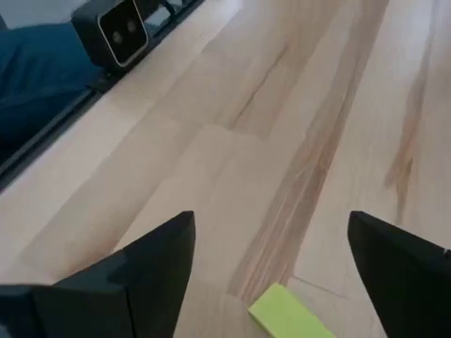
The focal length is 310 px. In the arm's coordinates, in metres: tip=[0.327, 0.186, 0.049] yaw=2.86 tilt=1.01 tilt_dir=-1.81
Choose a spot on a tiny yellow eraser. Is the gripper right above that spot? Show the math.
Tiny yellow eraser: pixel (279, 311)
Where the gripper would land: (269, 276)
Error right in the picture ≈ 0.003 m
Error up in the picture ≈ -0.017 m
Picture right, in the arm's axes = (cos(yaw), sin(yaw)) = (cos(2.86), sin(2.86)) = (-0.961, 0.278)
Picture up, in the arm's axes = (-sin(yaw), cos(yaw)) = (-0.278, -0.961)
Move = error right × picture right + error up × picture up = 0.003 × (-0.961, 0.278) + (-0.017) × (-0.278, -0.961) = (0.002, 0.017) m
Target = tip + move = (0.327, 0.186) + (0.002, 0.017) = (0.329, 0.203) m
Distance to move = √(0.002² + 0.017²) = 0.017 m
Lined up (within 0.02 m)? 0.017 < 0.02, so yes
